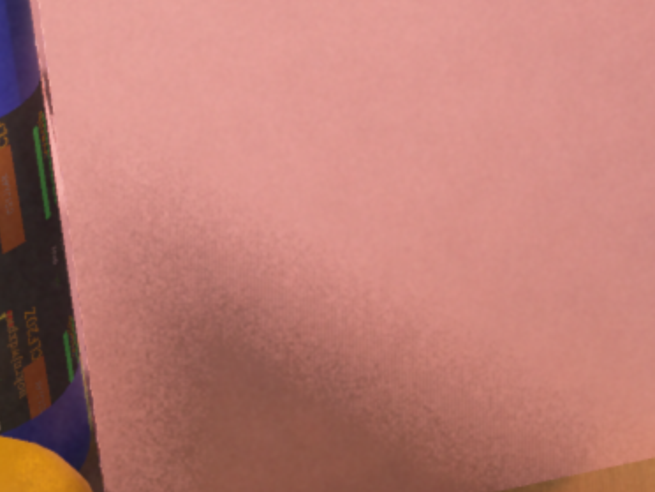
viewer distance to the spot at pixel (305, 327) - 38 cm.
more distant: the spot at pixel (101, 94) or the spot at pixel (409, 369) - The spot at pixel (409, 369).
distance camera to the spot at pixel (185, 80) - 32 cm.
the spot at pixel (643, 41) z-depth - 36 cm.
the spot at pixel (650, 173) depth (from camera) - 38 cm.
the spot at pixel (395, 52) depth from viewpoint - 33 cm.
